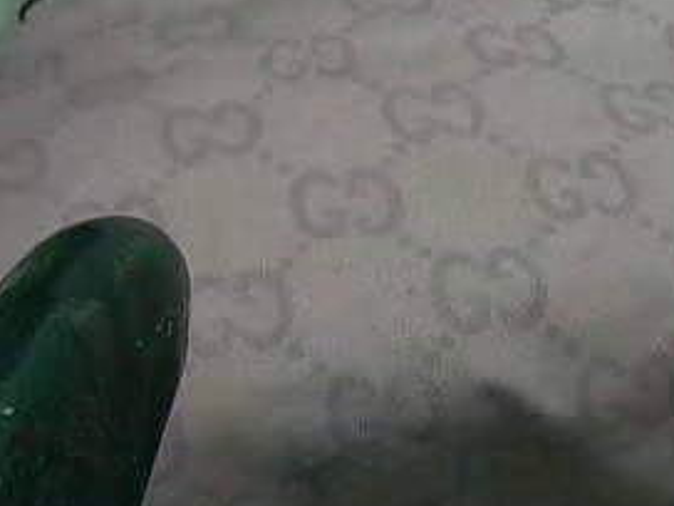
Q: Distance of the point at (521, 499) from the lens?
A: Approximately 6.1 inches
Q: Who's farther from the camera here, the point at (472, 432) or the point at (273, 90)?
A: The point at (273, 90)
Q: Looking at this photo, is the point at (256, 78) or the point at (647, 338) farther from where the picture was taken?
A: The point at (256, 78)
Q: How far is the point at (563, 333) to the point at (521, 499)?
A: Approximately 1.1 inches
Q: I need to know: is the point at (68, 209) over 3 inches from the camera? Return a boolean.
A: True
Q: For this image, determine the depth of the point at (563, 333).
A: Approximately 5.7 inches
